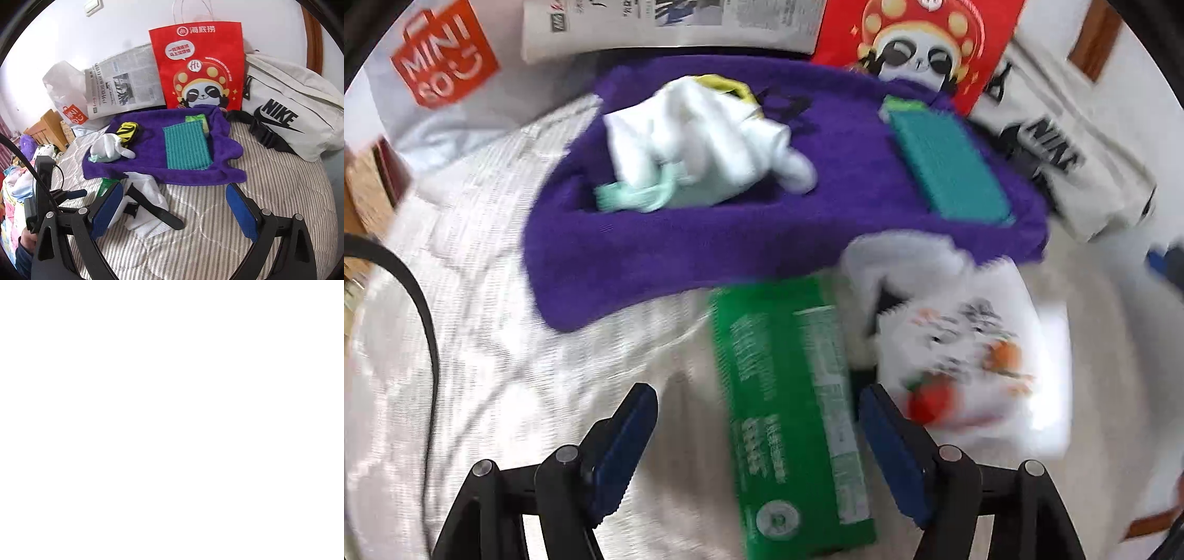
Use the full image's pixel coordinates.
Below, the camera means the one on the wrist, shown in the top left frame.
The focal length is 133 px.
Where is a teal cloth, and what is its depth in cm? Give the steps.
Pixel: (186, 145)
Opposite edges: (165, 146), (206, 141)
Span in pixels = √((206 - 165)² + (146 - 141)²) = 41 px
Actual span ≈ 8.9 cm
Distance = focal length · actual span / span in pixels = 133 · 8.9 / 41 = 28.9 cm
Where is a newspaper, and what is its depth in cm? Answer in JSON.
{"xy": [124, 84], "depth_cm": 36.1}
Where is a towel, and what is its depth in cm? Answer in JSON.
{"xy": [150, 164], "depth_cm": 29.3}
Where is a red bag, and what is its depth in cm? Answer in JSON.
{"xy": [198, 64], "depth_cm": 28.7}
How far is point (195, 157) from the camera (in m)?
0.256
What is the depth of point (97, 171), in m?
0.287
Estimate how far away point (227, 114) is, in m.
0.344
